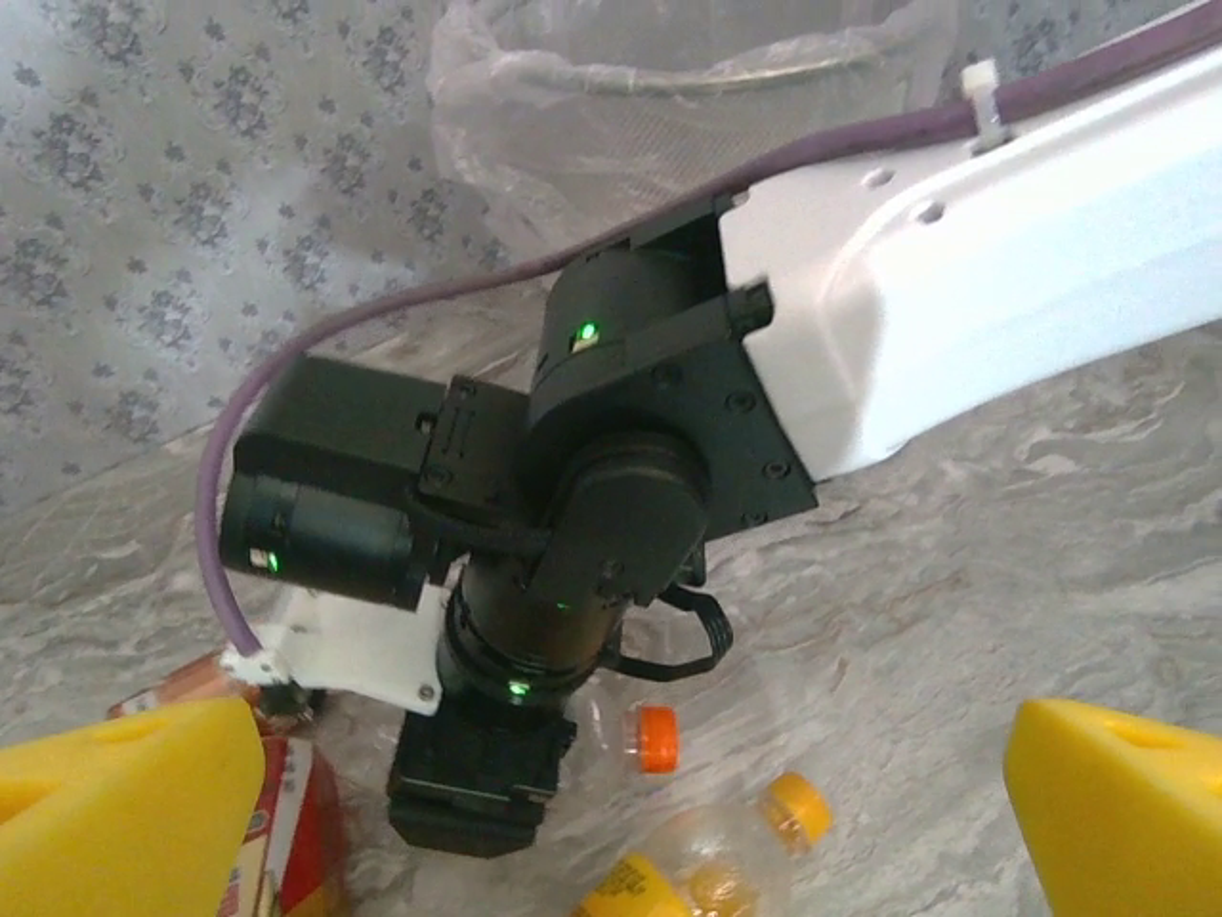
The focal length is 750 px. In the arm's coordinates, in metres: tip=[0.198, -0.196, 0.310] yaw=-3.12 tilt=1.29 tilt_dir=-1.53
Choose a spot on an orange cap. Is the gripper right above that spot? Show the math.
Orange cap: at (655, 721)
Where the gripper would land: below the picture
Error right in the picture ≈ -0.006 m
Error up in the picture ≈ 0.134 m
Picture right, in the arm's axes = (cos(yaw), sin(yaw)) = (cos(-3.12), sin(-3.12)) = (-1.000, -0.022)
Picture up, in the arm's axes = (-sin(yaw), cos(yaw)) = (0.022, -1.000)
Move = error right · picture right + error up · picture up = -0.006 · (-1.000, -0.022) + 0.134 · (0.022, -1.000) = (0.009, -0.134) m
New position = tip + move = (0.198, -0.196) + (0.009, -0.134) = (0.207, -0.330) m
Distance to move = √(0.009² + (-0.134)²) = 0.134 m
Lined up (within 0.02 m)? 0.134 ≥ 0.02, so no
